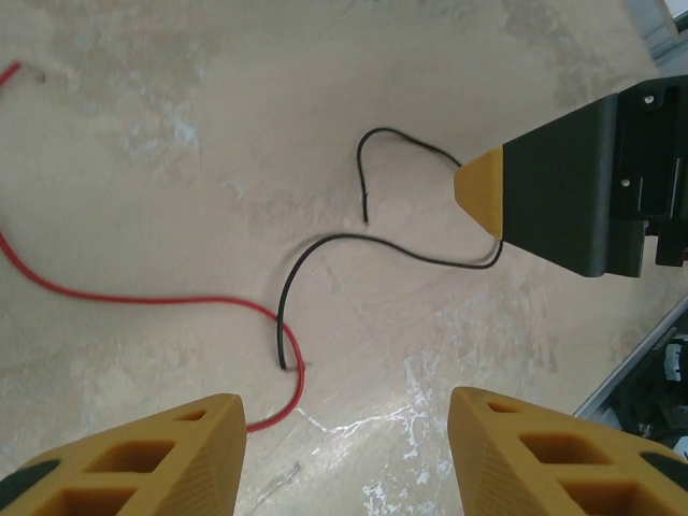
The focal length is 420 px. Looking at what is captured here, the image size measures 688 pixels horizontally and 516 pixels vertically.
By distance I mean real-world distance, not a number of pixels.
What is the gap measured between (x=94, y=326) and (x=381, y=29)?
29.4 centimetres

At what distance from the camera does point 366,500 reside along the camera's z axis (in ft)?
0.81

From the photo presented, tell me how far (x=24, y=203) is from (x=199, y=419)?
0.19m

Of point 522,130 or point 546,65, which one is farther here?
point 546,65

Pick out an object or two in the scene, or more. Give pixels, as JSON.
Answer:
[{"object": "red cable", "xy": [141, 299]}, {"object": "black cable", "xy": [375, 239]}]

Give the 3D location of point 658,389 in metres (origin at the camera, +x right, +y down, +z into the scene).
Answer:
(0.285, 0.120, 0.371)

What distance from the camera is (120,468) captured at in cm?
7.1

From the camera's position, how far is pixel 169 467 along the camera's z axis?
0.06 metres

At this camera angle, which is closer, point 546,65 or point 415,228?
point 415,228

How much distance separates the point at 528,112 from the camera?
0.39 m

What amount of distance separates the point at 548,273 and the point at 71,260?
34.5cm

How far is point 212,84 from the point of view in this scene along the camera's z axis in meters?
0.26

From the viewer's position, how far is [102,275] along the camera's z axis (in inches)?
8.44

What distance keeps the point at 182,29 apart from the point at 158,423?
0.858ft

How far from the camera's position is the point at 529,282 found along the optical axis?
0.34 metres

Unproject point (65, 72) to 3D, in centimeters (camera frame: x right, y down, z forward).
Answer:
(-15.1, -10.0, 22.7)

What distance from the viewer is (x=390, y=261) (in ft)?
0.95

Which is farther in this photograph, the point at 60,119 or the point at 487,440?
the point at 60,119
